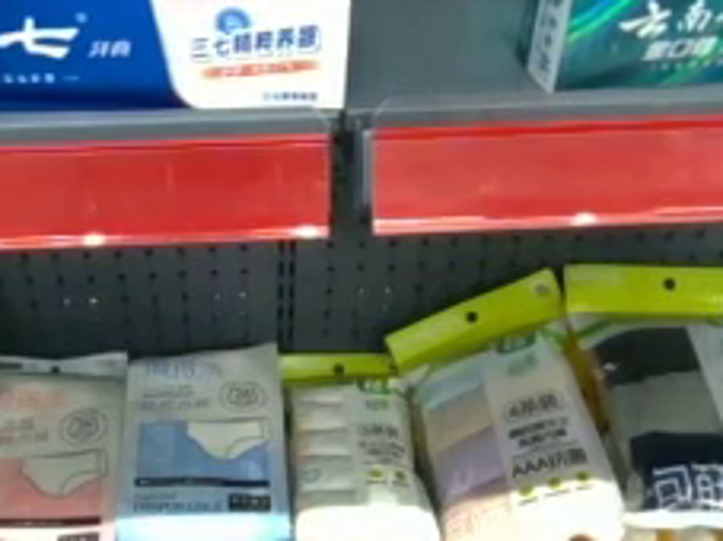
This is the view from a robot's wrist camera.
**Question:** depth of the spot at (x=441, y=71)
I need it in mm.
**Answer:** About 439 mm.

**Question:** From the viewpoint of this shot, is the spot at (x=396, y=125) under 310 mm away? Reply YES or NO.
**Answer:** NO.

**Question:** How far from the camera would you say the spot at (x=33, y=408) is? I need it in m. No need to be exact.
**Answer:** About 0.78 m.

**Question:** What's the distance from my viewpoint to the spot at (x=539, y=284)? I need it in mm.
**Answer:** About 852 mm.

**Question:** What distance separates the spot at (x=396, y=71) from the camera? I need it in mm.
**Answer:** About 436 mm.

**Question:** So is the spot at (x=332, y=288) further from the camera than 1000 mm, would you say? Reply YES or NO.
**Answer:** NO.

